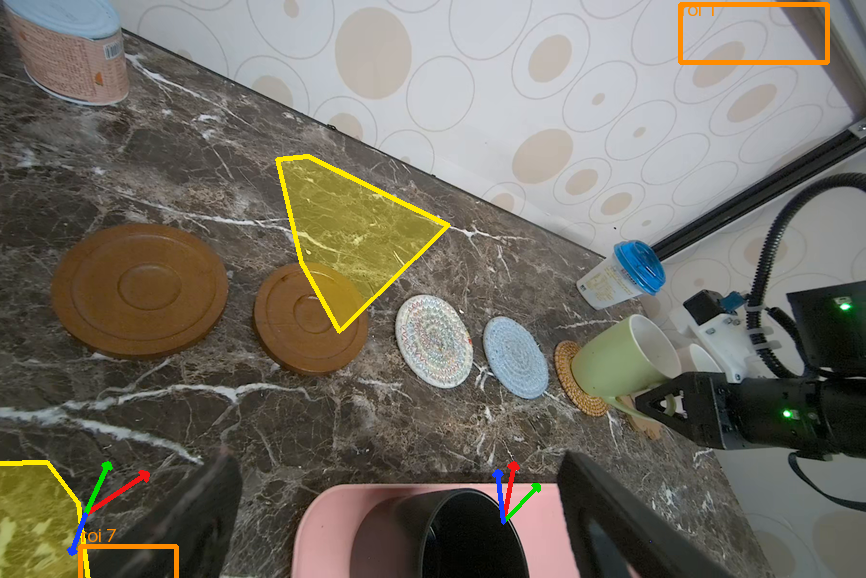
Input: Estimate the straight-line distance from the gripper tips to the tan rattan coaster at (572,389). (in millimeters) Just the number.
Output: 441
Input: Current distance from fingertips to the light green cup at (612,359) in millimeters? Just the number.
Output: 422
